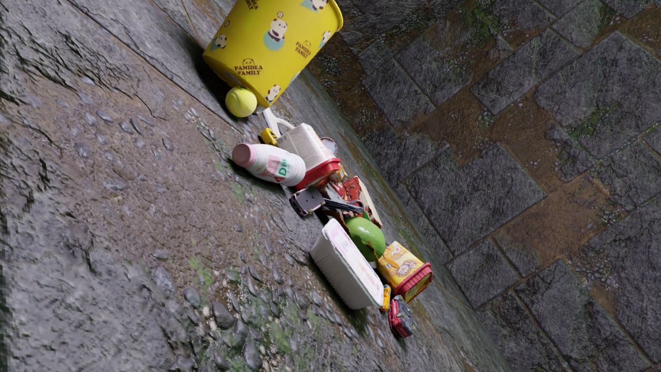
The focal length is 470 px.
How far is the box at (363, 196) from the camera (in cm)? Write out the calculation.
Endpoints: (354, 175), (380, 228)
Real span ≈ 17.7 cm
Span in pixels = √((380 − 354)² + (228 − 175)²) = 59 px
Distance = focal length × real span ÷ span in pixels = 470 × 17.7 ÷ 59 = 141.0 cm
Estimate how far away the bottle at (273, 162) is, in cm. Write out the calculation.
Endpoints: (232, 154), (306, 172)
Real span ≈ 14.4 cm
Span in pixels = √((306 − 232)² + (172 − 154)²) = 76 px
Distance = focal length × real span ÷ span in pixels = 470 × 14.4 ÷ 76 = 89.1 cm
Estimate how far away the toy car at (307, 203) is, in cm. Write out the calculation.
Endpoints: (294, 209), (319, 191)
Real span ≈ 6.6 cm
Span in pixels = √((319 − 294)² + (209 − 191)²) = 31 px
Distance = focal length × real span ÷ span in pixels = 470 × 6.6 ÷ 31 = 100.1 cm
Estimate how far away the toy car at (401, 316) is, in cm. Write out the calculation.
Endpoints: (395, 296), (405, 337)
Real span ≈ 9.5 cm
Span in pixels = √((405 − 395)² + (337 − 296)²) = 42 px
Distance = focal length × real span ÷ span in pixels = 470 × 9.5 ÷ 42 = 106.3 cm
